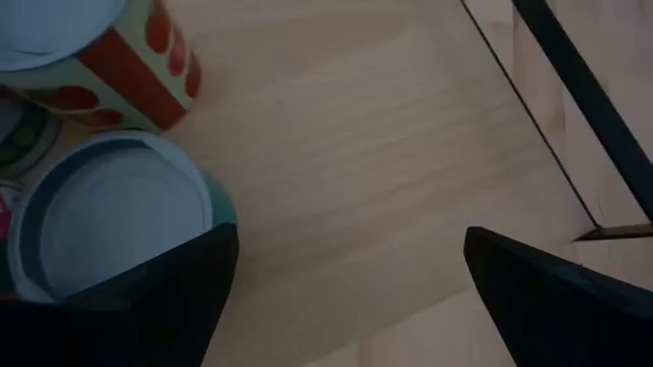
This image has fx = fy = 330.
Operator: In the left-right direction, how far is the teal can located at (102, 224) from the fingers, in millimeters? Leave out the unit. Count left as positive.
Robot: +86
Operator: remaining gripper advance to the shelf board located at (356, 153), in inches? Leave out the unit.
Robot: 1.9
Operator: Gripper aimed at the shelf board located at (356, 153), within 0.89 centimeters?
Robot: no
